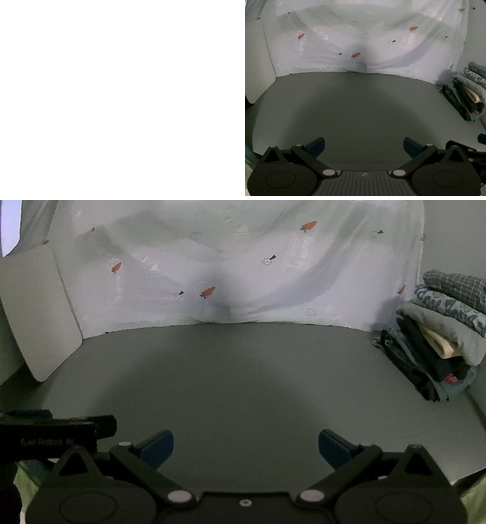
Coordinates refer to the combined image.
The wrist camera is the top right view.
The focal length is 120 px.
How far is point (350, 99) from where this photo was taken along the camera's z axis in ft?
2.091

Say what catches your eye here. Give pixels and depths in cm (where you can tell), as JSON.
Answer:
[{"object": "pale board", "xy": [252, 60]}, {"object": "bare grey counter", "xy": [358, 105], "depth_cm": 60.0}]

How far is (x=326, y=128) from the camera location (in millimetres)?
461

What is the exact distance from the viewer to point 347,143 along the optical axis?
0.412 m

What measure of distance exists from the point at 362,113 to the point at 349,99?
0.127m

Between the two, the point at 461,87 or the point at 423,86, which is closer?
the point at 461,87

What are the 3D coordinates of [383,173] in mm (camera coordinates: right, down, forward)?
(10, 42, 57)

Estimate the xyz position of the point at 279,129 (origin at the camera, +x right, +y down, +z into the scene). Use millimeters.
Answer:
(-378, 127, 420)

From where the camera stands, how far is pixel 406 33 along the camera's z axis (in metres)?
0.758

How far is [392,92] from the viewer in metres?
0.732

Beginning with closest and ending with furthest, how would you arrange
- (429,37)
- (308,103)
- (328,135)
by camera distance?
1. (328,135)
2. (308,103)
3. (429,37)

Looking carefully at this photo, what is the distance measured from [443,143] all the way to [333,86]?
2.229 ft

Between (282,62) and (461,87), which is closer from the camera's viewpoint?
(461,87)

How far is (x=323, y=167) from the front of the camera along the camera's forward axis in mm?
61

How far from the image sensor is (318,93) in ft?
2.174

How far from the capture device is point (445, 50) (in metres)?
0.782

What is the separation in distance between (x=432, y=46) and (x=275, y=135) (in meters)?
1.140

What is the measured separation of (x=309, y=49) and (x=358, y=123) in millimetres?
734
